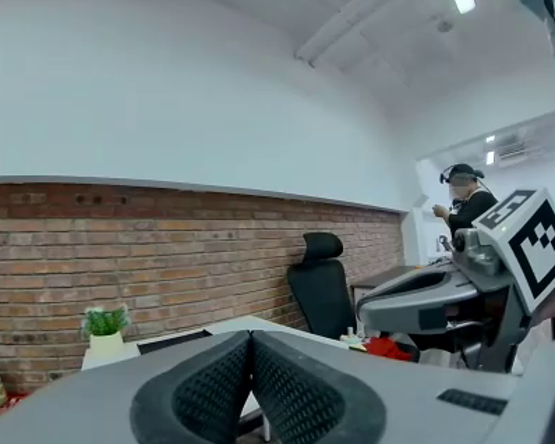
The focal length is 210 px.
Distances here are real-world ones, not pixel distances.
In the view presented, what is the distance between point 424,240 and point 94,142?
3.65m

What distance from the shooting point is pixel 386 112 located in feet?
9.74

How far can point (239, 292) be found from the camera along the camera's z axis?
1.11 m

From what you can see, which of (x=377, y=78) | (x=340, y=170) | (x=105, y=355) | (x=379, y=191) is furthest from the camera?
(x=377, y=78)

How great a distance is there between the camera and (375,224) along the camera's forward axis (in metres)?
2.29

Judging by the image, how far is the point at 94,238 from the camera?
70.6 centimetres

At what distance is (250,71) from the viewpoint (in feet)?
4.24

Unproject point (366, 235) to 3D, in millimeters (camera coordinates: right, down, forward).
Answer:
(907, 138, 2105)

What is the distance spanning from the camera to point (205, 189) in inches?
39.99

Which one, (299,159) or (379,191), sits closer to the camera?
(299,159)

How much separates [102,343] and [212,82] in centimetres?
141.0

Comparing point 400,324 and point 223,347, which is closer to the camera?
point 223,347

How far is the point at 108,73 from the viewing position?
695 mm

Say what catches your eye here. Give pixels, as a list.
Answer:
- box (170,344)

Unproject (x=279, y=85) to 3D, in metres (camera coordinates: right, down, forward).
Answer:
(0.038, -1.038, 1.455)

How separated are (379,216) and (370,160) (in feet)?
2.17

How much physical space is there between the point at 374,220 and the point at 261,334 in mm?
2438

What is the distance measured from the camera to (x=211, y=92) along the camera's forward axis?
1060 mm
